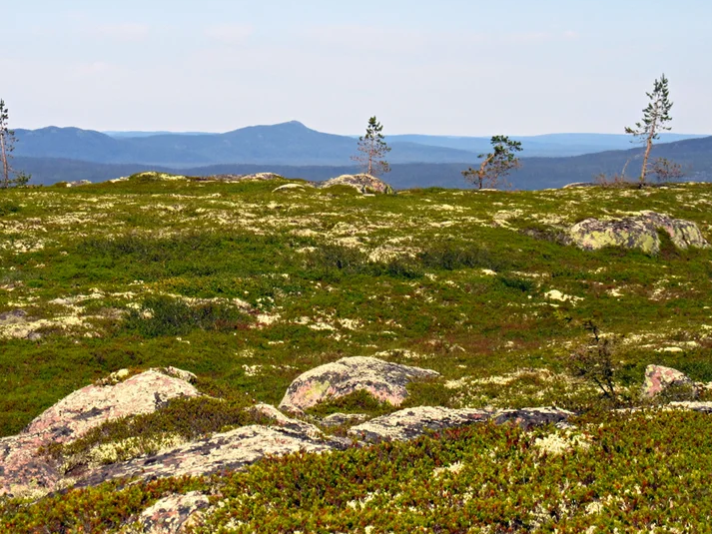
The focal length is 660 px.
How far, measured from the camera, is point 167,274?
50356mm

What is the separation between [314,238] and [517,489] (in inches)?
1945

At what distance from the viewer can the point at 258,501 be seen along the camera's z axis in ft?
43.7

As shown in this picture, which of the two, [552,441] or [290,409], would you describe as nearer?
[552,441]

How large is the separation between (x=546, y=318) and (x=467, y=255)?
12.3m

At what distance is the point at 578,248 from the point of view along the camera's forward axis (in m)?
66.8

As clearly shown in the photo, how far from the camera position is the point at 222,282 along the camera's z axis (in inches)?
1914

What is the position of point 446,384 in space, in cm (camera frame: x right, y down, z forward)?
(399, 534, 3132)

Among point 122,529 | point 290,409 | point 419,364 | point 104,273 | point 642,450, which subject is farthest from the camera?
point 104,273

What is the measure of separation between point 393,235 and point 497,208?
22049 mm

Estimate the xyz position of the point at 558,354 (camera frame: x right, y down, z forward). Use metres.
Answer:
(11.11, 4.84, 39.19)

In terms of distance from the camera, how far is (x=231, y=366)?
3605cm

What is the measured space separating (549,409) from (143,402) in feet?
42.1

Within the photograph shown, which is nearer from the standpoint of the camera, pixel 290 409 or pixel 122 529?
pixel 122 529

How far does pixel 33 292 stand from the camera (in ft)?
142

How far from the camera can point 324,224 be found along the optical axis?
67676 mm

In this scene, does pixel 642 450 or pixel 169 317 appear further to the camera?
pixel 169 317

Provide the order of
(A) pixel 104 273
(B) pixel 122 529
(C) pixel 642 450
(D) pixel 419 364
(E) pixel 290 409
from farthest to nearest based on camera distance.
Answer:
(A) pixel 104 273 > (D) pixel 419 364 > (E) pixel 290 409 > (C) pixel 642 450 > (B) pixel 122 529

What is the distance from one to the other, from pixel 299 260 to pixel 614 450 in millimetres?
41979

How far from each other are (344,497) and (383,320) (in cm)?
3315

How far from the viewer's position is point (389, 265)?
56.8 metres

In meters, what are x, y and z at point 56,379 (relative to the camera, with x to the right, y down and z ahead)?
(-15.10, 5.73, 31.69)

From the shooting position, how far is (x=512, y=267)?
195 ft
